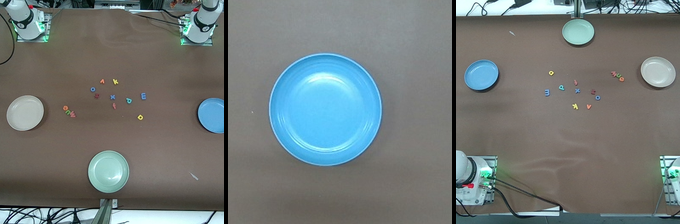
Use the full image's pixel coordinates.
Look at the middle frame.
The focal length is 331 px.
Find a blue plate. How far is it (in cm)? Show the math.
Pixel: (325, 109)
Edges: (269, 109), (381, 109)
Size in the image = 381 - 269 = 112 px
True size ≈ 19.8 cm
Depth = focal length · true size / size in the image = 331 · 19.8 / 112 = 58.5 cm
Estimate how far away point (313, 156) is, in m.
0.602
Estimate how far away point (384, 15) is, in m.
0.566
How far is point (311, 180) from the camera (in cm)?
63.0
